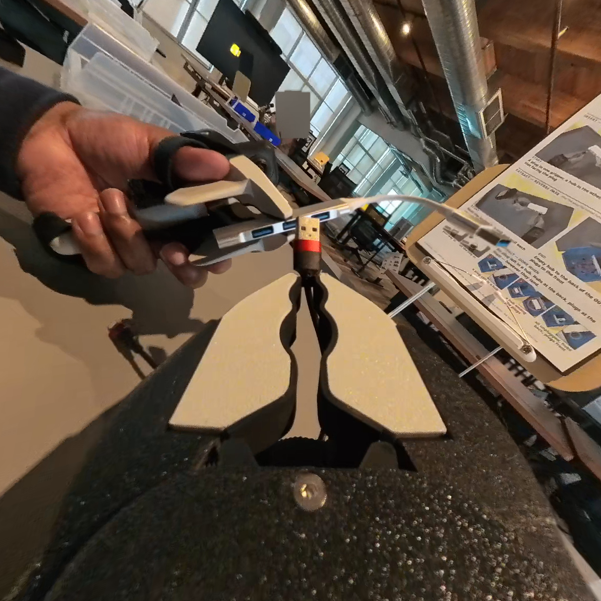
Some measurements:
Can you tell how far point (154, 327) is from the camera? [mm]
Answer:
I'd say 223 millimeters.
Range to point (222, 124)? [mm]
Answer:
About 594 millimeters from the camera.
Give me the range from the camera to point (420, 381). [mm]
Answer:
About 76 millimeters.
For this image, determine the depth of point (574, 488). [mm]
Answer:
It's roughly 1266 millimeters from the lens.
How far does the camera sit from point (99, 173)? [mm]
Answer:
That's 190 millimeters.
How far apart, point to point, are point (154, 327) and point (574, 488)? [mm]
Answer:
That's roughly 1892 millimeters.
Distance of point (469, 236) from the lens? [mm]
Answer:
Roughly 470 millimeters from the viewpoint.
